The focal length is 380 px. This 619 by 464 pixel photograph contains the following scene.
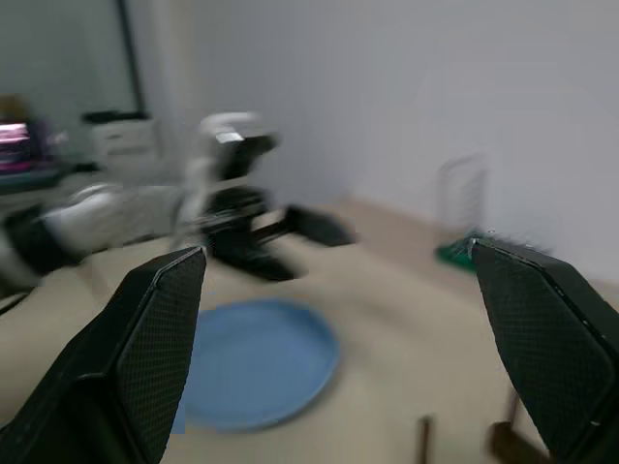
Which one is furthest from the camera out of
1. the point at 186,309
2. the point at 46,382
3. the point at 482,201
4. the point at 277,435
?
the point at 482,201

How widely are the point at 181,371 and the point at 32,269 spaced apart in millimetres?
332

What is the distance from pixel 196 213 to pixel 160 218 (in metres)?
0.050

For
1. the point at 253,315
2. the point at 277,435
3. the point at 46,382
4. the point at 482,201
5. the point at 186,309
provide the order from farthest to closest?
the point at 482,201
the point at 253,315
the point at 277,435
the point at 186,309
the point at 46,382

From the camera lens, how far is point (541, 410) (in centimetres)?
7.2

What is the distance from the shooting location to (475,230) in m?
0.687

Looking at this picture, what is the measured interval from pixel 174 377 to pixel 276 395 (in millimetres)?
307

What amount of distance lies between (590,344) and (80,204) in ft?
1.250

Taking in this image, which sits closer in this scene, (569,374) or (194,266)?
(569,374)

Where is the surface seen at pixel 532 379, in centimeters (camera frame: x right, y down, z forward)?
(4.4, 2.9, 7.5)

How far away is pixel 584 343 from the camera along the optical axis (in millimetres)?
62

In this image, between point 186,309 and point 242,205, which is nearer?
point 186,309

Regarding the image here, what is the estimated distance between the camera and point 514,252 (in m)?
0.085

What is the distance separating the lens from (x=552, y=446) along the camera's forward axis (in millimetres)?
69

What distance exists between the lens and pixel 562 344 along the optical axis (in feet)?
0.219

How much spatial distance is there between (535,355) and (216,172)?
0.938 ft

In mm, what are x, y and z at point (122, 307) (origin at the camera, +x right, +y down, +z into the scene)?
(-32, 13, 66)

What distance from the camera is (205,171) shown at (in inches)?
12.64

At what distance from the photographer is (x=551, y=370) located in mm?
69

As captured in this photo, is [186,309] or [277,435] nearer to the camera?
[186,309]

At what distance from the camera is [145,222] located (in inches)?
14.12

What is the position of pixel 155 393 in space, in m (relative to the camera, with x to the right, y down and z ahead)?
(-0.027, 0.029, 0.067)
